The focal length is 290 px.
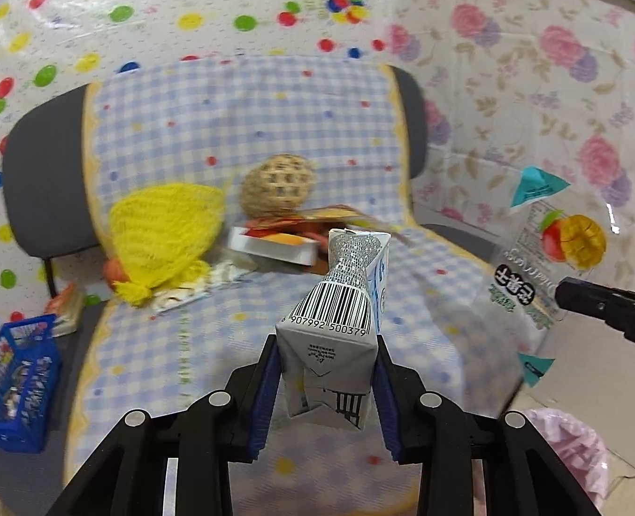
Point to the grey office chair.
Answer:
[39,187]

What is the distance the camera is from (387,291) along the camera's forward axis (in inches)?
14.10

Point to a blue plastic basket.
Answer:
(15, 398)

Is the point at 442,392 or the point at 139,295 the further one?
the point at 139,295

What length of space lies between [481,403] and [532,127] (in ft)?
1.994

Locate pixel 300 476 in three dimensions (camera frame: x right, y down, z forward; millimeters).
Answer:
(-14, 161, 170)

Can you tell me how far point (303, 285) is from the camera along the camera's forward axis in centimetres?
35.9

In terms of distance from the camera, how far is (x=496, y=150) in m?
0.580

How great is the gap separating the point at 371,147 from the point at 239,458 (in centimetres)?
53.9

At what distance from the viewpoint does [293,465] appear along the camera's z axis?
0.173m

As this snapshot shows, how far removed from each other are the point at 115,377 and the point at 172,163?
0.301m

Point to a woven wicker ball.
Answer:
[275,185]

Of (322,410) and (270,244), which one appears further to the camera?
(270,244)

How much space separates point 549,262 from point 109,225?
529 mm

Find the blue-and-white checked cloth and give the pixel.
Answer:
(237, 140)

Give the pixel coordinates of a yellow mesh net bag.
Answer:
(165, 239)

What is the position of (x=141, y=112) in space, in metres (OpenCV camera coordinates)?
(-0.268, -0.224, 0.340)

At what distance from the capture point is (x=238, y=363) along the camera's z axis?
244mm

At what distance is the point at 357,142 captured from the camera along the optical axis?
0.503 m

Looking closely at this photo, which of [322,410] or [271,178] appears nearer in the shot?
[322,410]

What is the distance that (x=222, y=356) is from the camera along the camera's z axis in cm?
25.5

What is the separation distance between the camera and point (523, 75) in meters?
0.442

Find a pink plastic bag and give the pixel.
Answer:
[570, 450]
